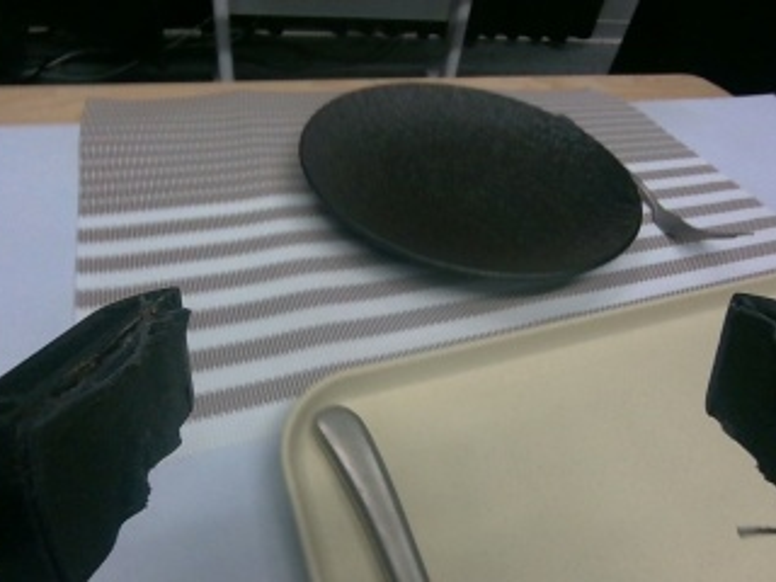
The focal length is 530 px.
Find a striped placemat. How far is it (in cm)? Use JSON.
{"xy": [202, 219], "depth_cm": 28.2}
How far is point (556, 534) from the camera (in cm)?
18.6
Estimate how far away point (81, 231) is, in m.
0.26
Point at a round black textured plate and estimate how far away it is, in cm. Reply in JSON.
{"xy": [466, 175], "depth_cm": 33.7}
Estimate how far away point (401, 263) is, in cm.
28.1
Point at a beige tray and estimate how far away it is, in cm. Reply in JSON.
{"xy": [573, 478], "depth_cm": 20.3}
